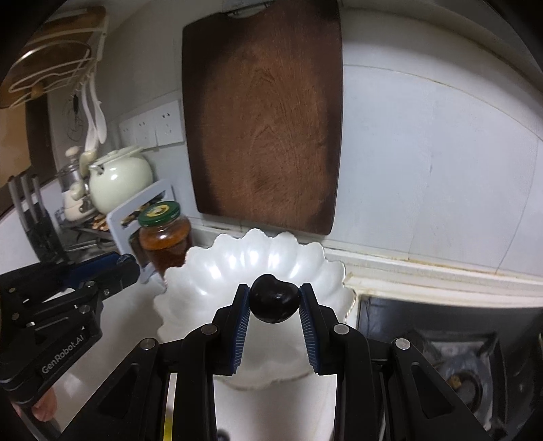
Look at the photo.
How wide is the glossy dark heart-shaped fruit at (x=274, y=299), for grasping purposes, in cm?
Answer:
Approx. 2.9 centimetres
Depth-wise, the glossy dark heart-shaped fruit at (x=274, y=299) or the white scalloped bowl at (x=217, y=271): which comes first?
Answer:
The glossy dark heart-shaped fruit
